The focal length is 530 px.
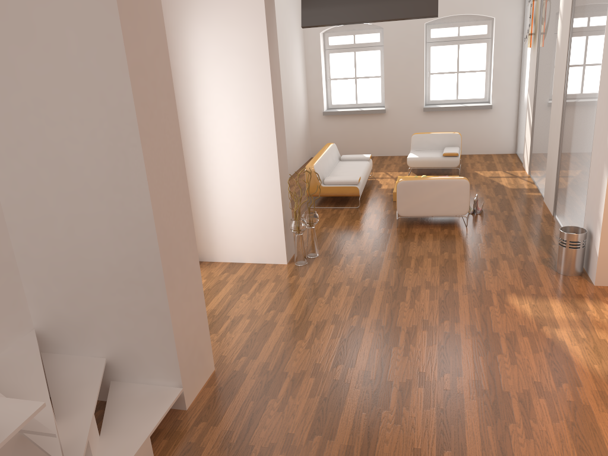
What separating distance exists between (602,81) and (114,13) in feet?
14.2

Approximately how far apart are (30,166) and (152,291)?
1.10 m

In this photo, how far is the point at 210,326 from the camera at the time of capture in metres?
4.83

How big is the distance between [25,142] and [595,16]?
5.29 m

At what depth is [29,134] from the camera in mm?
3264

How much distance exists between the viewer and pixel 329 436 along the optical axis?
337 centimetres

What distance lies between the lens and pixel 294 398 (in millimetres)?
3759

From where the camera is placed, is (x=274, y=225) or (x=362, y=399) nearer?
(x=362, y=399)

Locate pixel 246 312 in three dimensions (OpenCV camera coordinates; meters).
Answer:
(-0.55, 0.81, 5.03)

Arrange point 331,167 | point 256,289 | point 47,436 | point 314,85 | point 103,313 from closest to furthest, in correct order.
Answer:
point 47,436
point 103,313
point 256,289
point 331,167
point 314,85

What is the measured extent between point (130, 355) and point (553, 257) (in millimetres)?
4478

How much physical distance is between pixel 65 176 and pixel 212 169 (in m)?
2.67

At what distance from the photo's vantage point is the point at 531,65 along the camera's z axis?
8900 mm

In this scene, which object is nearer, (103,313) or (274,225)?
(103,313)

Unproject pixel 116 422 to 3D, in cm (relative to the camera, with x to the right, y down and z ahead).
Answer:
(-120, 124, 336)

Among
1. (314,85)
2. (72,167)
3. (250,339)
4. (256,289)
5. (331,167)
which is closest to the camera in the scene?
(72,167)

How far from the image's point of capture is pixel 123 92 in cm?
301

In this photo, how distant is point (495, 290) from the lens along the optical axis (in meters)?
5.12

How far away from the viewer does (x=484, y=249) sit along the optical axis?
20.0 ft

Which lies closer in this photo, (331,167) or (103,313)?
(103,313)

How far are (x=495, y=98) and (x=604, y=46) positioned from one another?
5.75 m

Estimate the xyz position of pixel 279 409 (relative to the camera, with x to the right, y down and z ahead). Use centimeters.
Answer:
(-17, 126, 365)

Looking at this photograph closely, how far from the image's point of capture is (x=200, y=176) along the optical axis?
19.6 feet
